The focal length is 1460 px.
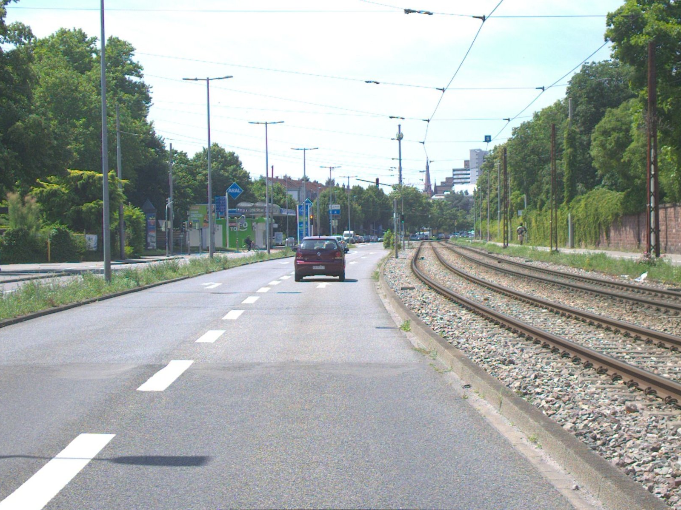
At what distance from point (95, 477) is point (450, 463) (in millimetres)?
2393

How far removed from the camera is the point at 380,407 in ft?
43.4

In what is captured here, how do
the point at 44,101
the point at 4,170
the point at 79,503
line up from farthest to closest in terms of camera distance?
1. the point at 44,101
2. the point at 4,170
3. the point at 79,503

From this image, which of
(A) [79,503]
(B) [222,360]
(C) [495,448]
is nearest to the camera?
(A) [79,503]

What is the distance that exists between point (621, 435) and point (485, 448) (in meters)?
1.00

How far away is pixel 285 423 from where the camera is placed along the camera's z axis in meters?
12.0

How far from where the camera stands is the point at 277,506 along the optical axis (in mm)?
8341

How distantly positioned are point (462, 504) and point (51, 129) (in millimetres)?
63631

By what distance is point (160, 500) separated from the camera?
8.54 m

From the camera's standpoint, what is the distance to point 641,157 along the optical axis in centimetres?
7230

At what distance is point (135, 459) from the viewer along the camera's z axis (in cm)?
1009

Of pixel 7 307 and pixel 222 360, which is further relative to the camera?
pixel 7 307

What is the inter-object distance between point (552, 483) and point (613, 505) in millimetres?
1004

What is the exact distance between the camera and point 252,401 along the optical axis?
1356cm

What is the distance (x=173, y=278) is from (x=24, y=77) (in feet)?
103

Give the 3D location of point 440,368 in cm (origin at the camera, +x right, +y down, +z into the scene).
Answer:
(118, 133, 1711)

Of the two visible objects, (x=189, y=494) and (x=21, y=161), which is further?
(x=21, y=161)

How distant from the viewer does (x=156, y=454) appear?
10.2 m

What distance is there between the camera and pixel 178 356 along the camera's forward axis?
18403 millimetres

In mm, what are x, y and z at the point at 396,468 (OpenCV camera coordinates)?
(372, 1406, 9681)

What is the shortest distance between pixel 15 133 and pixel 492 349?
58.9 metres

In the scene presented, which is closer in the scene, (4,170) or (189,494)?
(189,494)

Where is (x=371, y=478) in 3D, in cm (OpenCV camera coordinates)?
(20, 142, 930)
